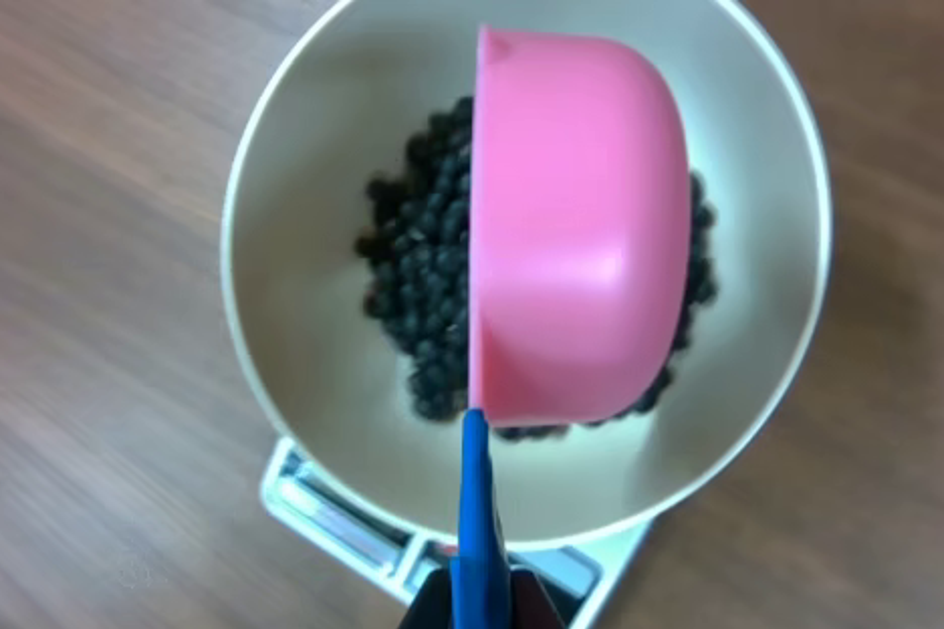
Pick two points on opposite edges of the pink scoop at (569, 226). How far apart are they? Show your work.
Real span ≈ 4.0 cm
Endpoints: (470, 226), (688, 226)
Span in pixels = 688 - 470 = 218 px
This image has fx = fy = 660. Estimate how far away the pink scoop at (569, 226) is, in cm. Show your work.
Depth = focal length · real span / span in pixels = 660 · 4.0 / 218 = 12.1 cm
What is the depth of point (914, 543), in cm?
24.3
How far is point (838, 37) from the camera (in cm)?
24.5
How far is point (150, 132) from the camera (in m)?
0.327
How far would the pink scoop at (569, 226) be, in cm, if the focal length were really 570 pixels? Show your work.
Depth = focal length · real span / span in pixels = 570 · 4.0 / 218 = 10.5 cm
